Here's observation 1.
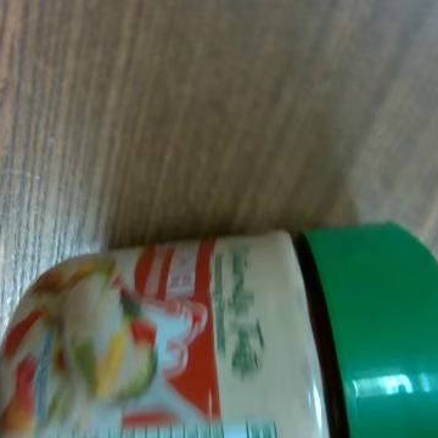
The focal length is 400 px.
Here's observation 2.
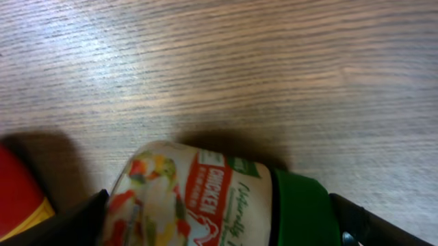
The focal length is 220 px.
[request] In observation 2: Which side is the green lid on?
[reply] Right.
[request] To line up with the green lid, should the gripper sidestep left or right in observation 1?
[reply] Right.
